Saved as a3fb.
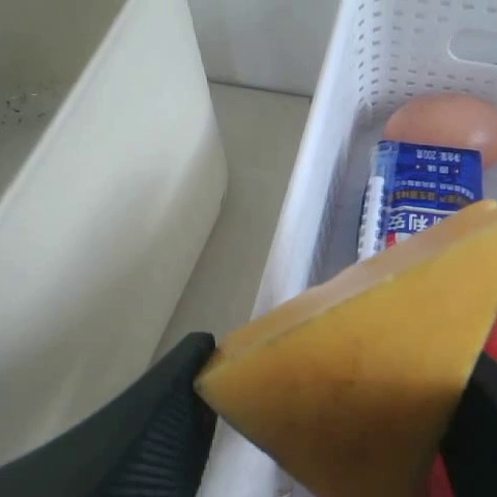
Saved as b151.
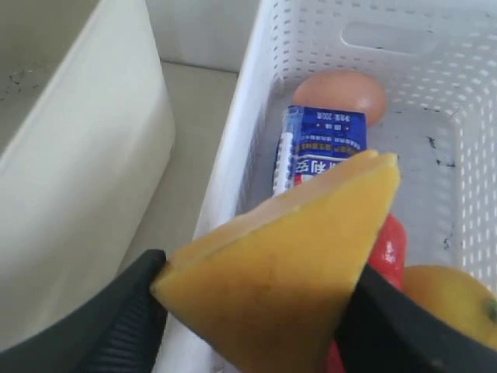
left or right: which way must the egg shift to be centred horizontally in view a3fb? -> Left
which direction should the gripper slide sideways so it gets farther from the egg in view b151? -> Left
